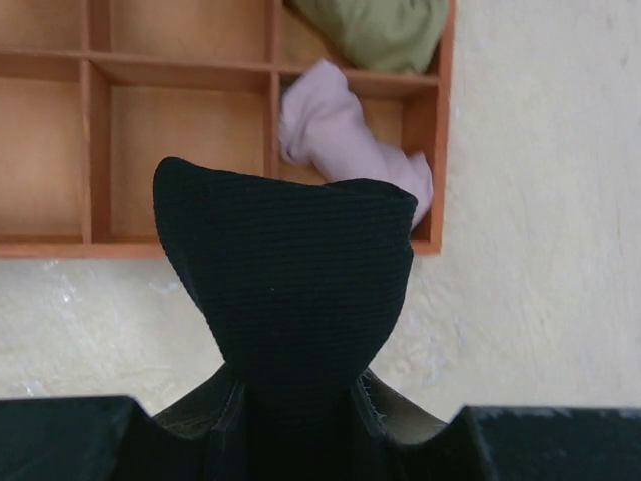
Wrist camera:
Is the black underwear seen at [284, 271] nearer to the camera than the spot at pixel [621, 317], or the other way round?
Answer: black underwear seen at [284, 271]
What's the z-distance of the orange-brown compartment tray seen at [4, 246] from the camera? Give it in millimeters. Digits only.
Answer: 186
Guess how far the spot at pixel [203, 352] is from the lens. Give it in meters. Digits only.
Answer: 0.257
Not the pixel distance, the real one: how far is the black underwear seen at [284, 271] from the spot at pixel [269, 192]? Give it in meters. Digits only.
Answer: 0.018
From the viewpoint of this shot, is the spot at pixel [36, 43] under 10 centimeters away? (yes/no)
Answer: no
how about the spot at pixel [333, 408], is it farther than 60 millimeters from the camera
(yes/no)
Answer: yes
